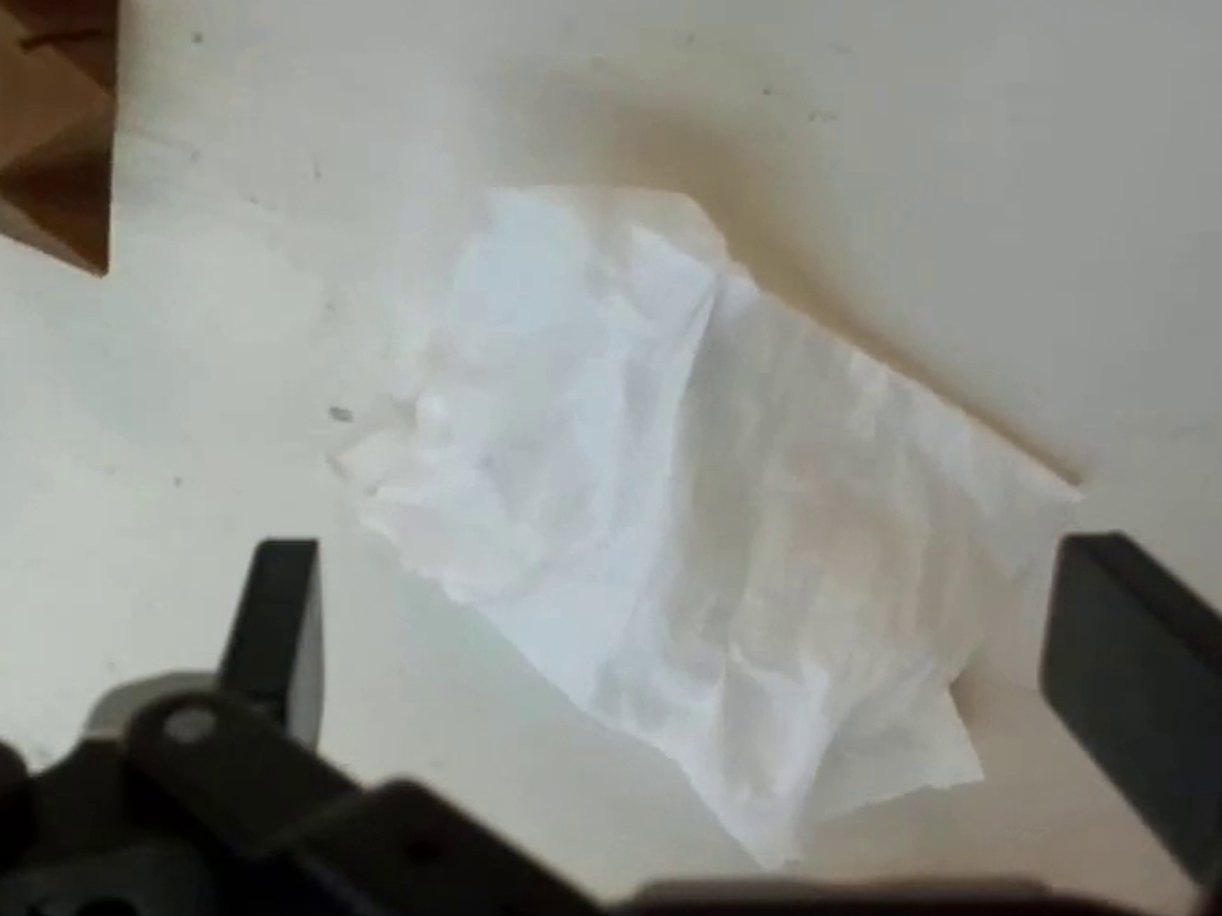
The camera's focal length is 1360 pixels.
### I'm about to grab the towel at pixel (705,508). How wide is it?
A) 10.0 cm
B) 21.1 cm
A

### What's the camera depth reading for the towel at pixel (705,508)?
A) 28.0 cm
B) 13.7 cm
A

